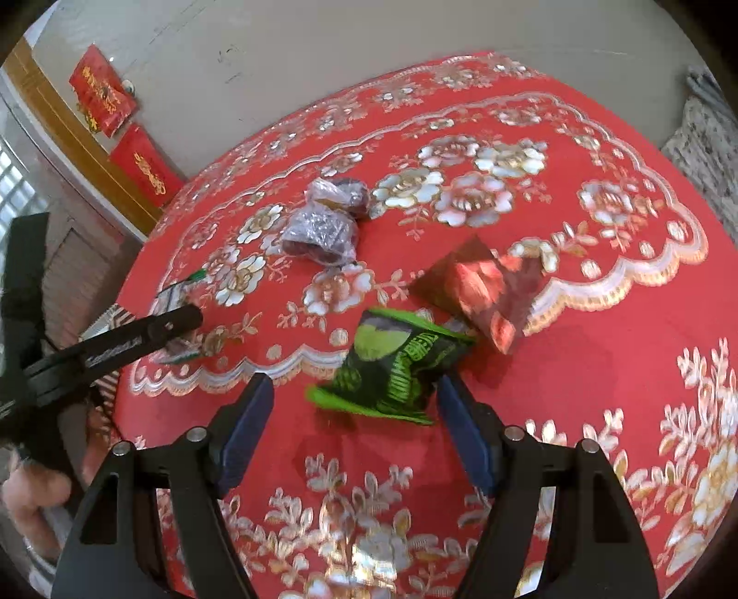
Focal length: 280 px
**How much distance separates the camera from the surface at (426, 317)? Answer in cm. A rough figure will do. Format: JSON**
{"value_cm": 15}

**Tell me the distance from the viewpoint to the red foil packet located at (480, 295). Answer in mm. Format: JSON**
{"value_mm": 104}

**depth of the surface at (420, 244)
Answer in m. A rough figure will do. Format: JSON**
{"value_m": 0.18}

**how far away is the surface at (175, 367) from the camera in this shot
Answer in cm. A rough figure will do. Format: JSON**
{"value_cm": 22}

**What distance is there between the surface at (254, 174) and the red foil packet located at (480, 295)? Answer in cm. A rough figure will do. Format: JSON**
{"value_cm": 39}

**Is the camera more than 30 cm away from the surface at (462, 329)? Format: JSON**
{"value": false}

